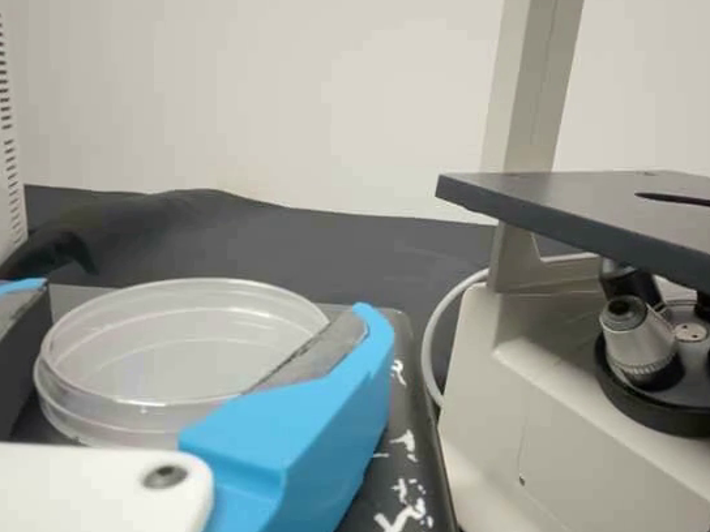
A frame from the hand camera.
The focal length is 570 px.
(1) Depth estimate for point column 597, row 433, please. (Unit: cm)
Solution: 22 centimeters
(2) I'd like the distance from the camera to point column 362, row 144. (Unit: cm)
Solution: 82 centimeters
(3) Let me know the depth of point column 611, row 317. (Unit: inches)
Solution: 8 inches
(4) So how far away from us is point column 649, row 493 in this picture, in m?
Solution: 0.20 meters
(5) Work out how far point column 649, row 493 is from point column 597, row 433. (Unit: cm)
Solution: 3 centimeters
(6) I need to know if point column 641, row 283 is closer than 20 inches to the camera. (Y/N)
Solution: Y
